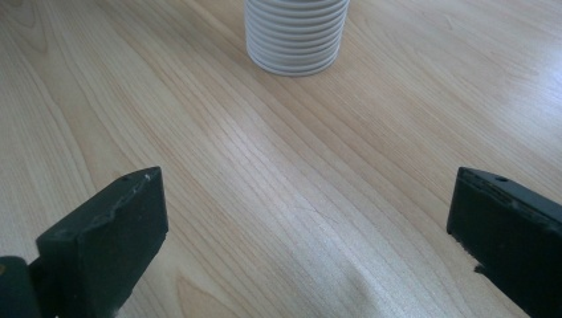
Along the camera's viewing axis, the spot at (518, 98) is 8.1in out.
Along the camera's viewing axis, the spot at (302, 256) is 5.7in out.
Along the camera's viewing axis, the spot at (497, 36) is 9.6in out.
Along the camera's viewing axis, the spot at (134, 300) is 5.2in out.
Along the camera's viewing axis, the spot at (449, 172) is 6.8in out.
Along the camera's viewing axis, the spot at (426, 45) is 9.3in out.
